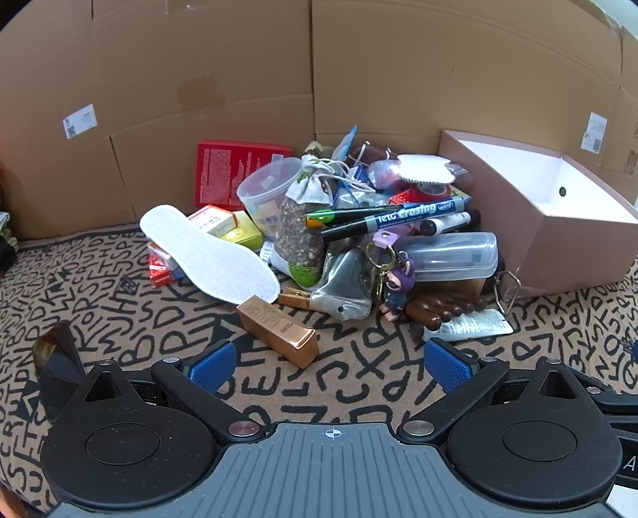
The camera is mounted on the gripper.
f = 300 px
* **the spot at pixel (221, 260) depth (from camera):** 33 cm
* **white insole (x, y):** (211, 255)
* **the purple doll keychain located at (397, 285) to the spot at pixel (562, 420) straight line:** 22 cm
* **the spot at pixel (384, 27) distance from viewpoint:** 31 cm
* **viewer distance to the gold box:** 25 cm
